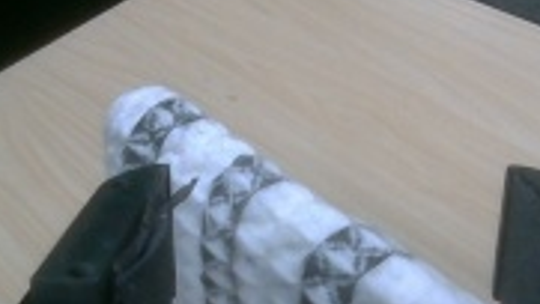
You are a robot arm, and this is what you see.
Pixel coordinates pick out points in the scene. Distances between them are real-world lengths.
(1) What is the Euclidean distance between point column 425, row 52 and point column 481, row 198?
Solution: 0.146 meters.
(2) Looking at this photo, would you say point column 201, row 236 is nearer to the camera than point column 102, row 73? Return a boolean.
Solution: True
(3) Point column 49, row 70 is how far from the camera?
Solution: 0.546 meters.
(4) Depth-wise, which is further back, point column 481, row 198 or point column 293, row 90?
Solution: Point column 293, row 90.
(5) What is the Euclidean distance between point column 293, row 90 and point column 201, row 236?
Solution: 0.323 meters.
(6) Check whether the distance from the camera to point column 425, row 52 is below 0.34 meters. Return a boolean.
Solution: False
